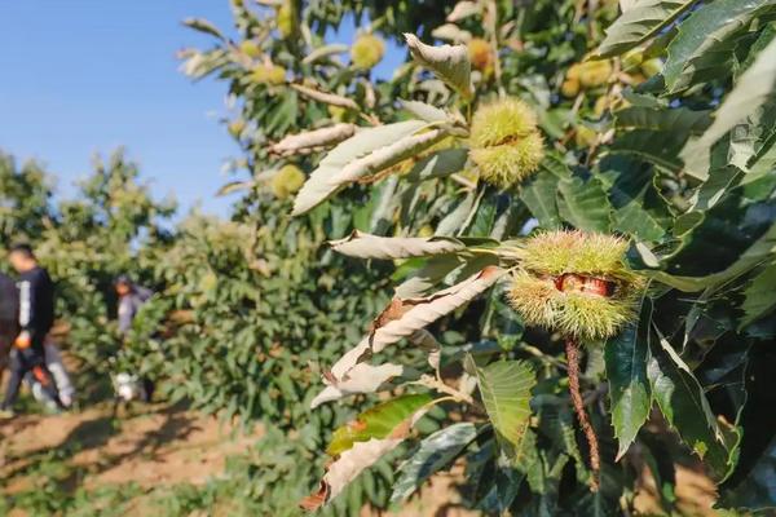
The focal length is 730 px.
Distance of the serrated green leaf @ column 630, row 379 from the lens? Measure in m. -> 0.433
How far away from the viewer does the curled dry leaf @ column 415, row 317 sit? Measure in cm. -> 44.0
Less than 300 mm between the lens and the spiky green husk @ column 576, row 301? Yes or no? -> no
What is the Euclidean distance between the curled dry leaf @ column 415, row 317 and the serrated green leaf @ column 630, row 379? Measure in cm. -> 13.2
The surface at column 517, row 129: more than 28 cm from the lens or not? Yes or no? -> yes
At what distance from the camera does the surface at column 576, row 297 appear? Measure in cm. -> 42.9
